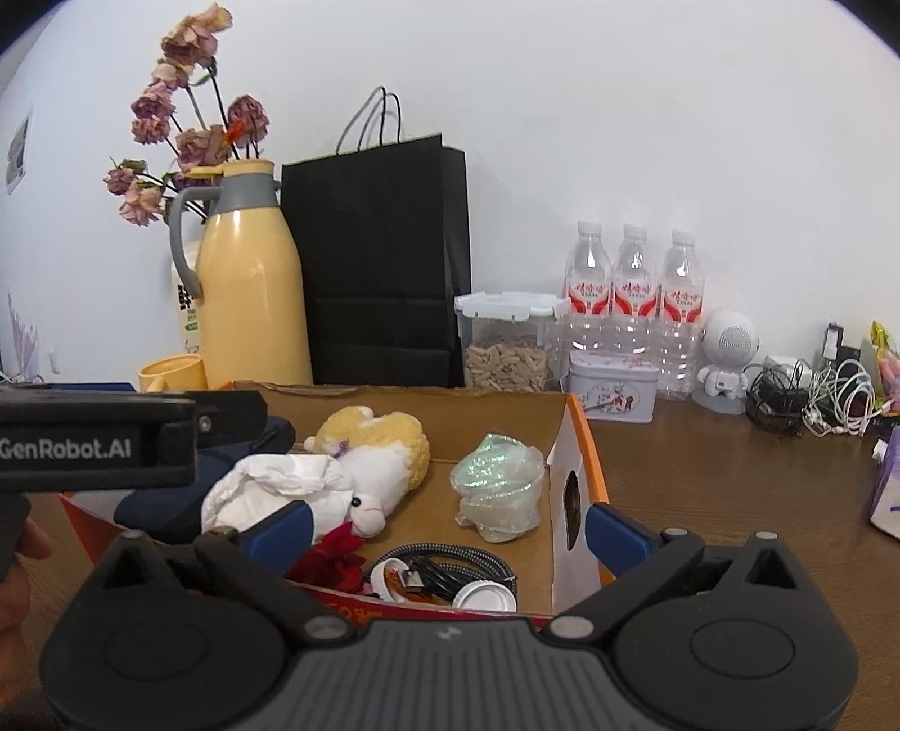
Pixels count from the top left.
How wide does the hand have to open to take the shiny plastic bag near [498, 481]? From the image, the width of the shiny plastic bag near [498, 481] is estimated at 0.06 metres.
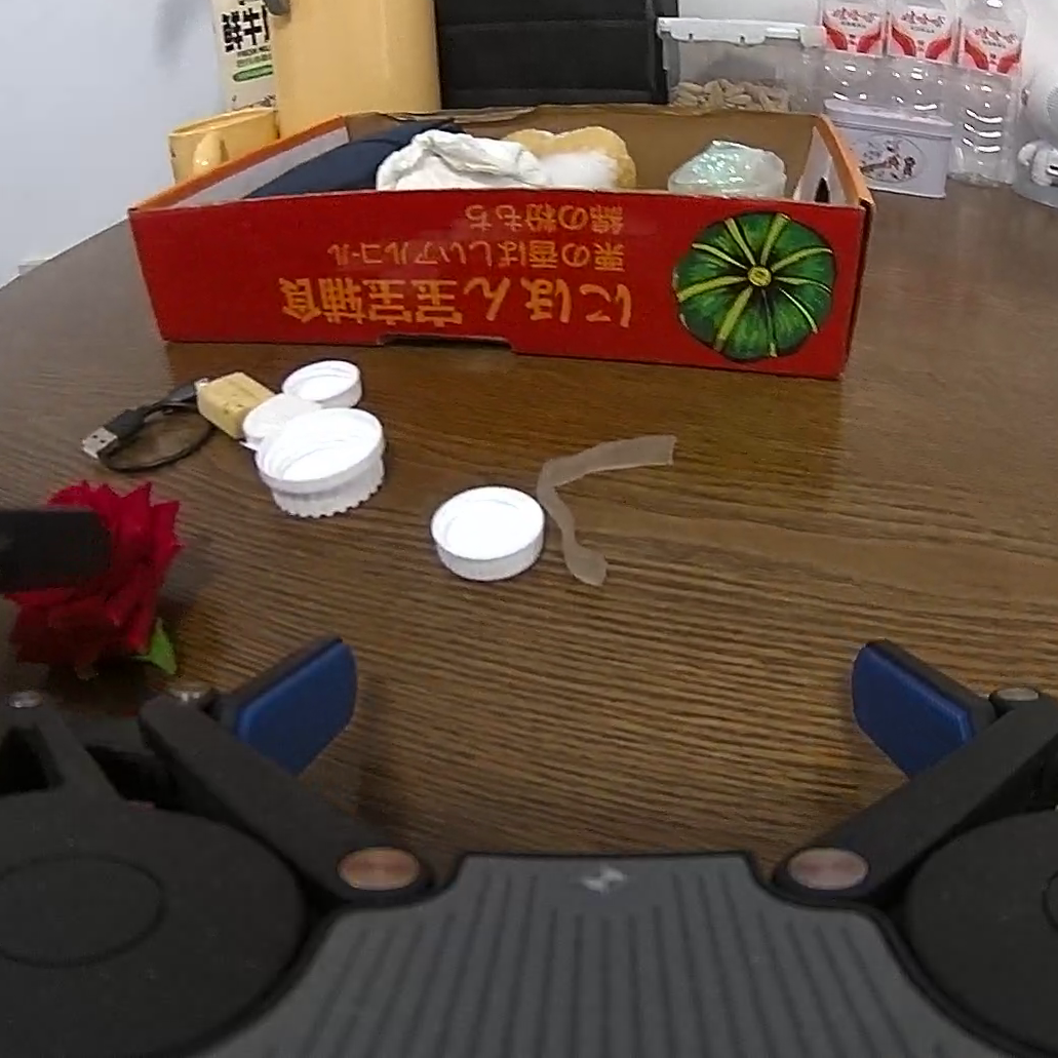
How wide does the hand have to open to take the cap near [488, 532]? From the image, the width of the cap near [488, 532] is estimated at 0.03 metres.
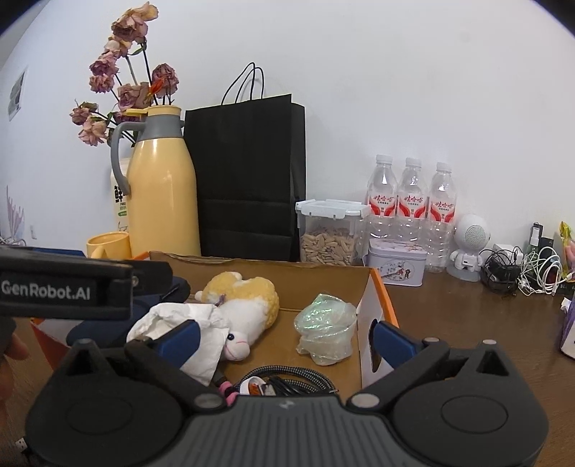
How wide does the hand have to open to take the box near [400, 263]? From the image, the width of the box near [400, 263] is estimated at 0.07 metres.
